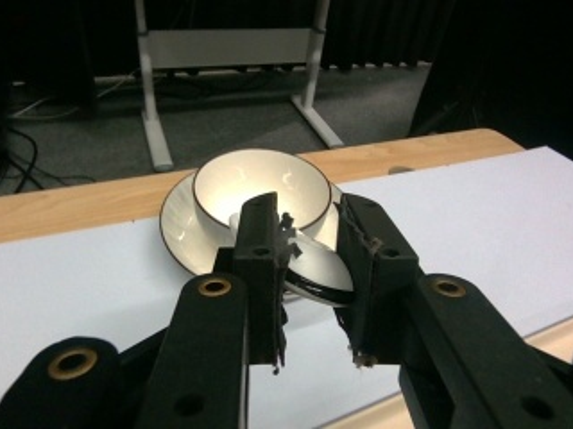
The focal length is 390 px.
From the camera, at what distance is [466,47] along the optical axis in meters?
1.392

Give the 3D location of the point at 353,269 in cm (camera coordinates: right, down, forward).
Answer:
(1.6, 1.3, 9.2)

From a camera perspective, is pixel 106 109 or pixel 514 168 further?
pixel 106 109

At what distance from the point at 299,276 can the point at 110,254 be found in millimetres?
290

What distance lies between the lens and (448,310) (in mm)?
68

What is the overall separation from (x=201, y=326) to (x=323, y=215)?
24.0cm

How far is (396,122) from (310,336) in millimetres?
1822

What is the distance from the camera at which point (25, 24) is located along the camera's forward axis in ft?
4.848

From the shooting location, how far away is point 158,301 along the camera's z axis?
30.7cm

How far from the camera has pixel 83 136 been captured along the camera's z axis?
1.555 m

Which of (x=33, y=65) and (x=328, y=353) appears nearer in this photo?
(x=328, y=353)

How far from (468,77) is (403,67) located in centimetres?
124.6

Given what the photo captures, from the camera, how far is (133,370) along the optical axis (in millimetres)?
65

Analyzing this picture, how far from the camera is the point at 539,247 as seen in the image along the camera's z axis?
418mm

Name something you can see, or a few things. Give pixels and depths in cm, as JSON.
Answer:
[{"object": "white spoon", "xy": [314, 260], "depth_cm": 9.7}]

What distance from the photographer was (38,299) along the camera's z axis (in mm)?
293

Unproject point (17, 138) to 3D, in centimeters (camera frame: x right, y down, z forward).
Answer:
(-107.7, -30.4, 149.3)

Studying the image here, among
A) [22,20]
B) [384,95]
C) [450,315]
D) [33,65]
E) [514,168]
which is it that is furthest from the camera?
[384,95]
